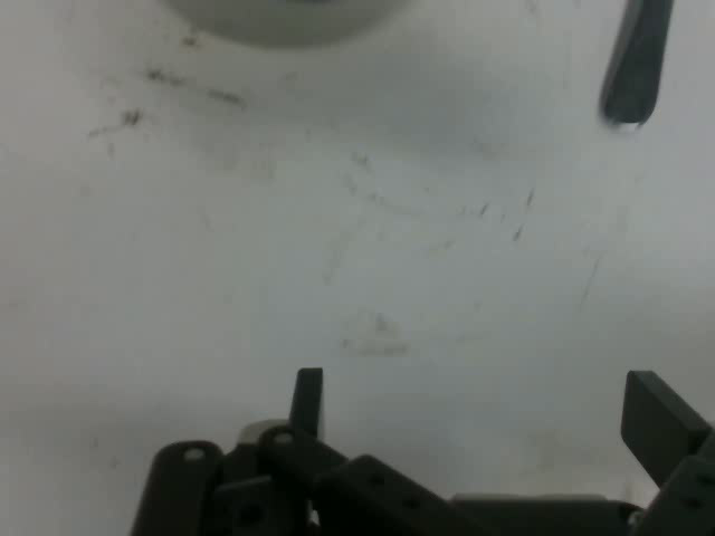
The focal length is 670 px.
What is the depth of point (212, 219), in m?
0.307
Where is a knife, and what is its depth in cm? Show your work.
Location: (636, 67)
Edges: (611, 58), (662, 66)
Apparent size = √((662 - 611)² + (66 - 58)²) = 52 px
Real size ≈ 2.1 cm
Depth = focal length · real size / apparent size = 670 · 2.1 / 52 = 27.1 cm
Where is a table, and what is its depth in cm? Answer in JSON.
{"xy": [369, 223], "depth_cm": 30.4}
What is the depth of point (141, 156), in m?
0.305
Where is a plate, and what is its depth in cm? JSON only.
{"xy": [280, 20], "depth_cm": 29.2}
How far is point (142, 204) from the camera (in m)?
0.308
